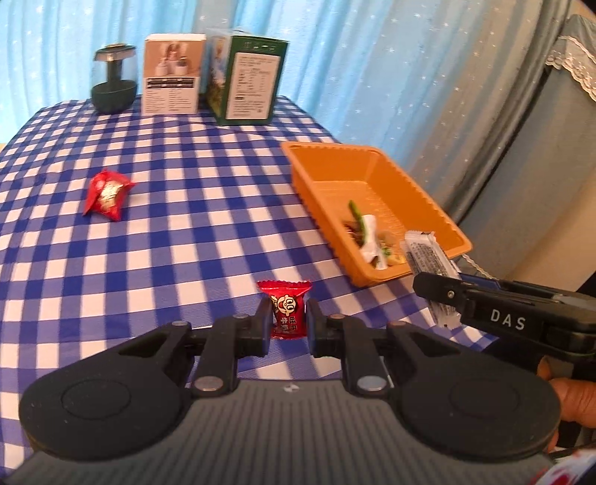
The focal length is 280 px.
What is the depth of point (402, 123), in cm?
98.4
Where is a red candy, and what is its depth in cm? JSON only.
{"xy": [286, 295], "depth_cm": 14.7}
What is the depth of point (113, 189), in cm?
30.7
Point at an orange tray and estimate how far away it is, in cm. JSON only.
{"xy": [330, 174], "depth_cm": 48.5}
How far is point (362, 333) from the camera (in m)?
0.087
